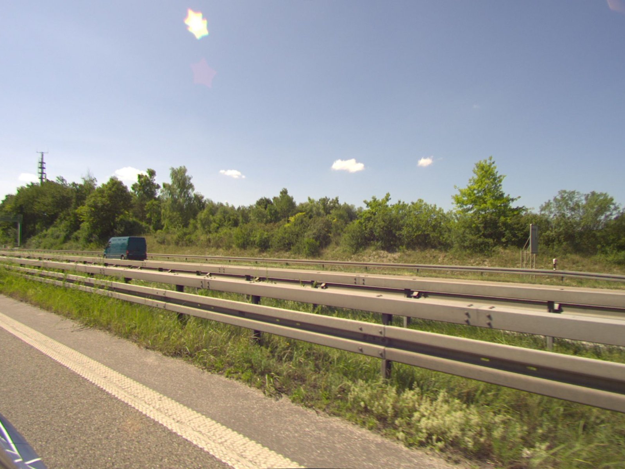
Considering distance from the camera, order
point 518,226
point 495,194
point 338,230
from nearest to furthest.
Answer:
point 518,226
point 495,194
point 338,230

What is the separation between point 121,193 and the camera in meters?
71.2

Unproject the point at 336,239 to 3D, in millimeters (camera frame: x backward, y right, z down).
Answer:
(-40480, 2548, 534)

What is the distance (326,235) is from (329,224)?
52.8 inches

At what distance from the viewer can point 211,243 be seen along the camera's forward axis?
5527 centimetres

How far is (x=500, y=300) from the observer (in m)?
5.62

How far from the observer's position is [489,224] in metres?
30.7

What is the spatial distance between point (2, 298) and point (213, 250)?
141ft

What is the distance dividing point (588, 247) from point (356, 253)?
59.7 feet

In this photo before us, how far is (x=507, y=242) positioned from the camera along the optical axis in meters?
29.9

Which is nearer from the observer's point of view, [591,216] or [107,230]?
[591,216]

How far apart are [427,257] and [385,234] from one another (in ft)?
16.2

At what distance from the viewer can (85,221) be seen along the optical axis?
71.7m

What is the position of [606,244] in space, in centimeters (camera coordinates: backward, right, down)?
(-2542, 1912, 62)

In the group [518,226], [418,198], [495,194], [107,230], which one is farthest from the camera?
[107,230]

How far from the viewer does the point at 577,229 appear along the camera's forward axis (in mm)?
26702

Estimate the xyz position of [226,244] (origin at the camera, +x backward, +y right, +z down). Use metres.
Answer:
(-51.20, -11.25, 1.28)

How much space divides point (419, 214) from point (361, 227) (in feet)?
20.8

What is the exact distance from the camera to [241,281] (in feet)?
30.8

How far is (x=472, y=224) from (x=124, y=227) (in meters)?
58.7

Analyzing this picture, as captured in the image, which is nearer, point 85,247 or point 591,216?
point 591,216

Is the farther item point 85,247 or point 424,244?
point 85,247

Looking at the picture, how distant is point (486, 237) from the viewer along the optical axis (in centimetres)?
3038
